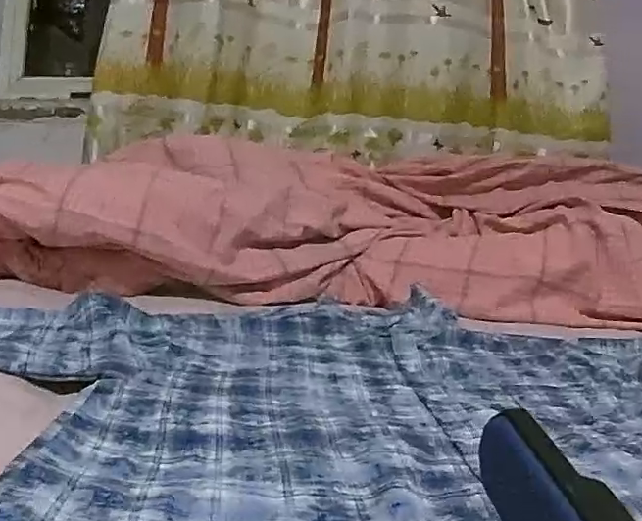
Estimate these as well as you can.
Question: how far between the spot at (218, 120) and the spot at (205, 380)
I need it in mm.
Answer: That's roughly 963 mm.

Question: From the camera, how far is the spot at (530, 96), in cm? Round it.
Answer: The depth is 145 cm.

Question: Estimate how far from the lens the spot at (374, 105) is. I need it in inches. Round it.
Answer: Roughly 56 in.

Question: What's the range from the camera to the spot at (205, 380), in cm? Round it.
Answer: It's 52 cm away.

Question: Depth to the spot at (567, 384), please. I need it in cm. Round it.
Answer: Close to 61 cm.

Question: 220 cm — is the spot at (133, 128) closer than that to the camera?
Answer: yes

